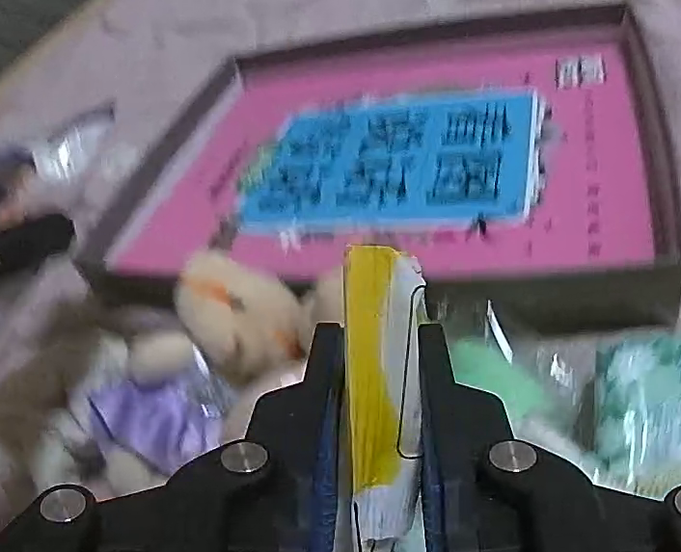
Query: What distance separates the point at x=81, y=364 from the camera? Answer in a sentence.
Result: Seen from the camera, the point at x=81, y=364 lies at a depth of 10.9 inches.
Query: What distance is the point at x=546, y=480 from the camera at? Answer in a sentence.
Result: The point at x=546, y=480 has a depth from the camera of 2.8 inches.
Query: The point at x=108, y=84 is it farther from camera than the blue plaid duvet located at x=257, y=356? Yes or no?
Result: I don't see the blue plaid duvet anywhere in the frame.
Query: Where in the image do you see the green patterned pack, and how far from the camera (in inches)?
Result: x=673, y=412, 6.5 inches
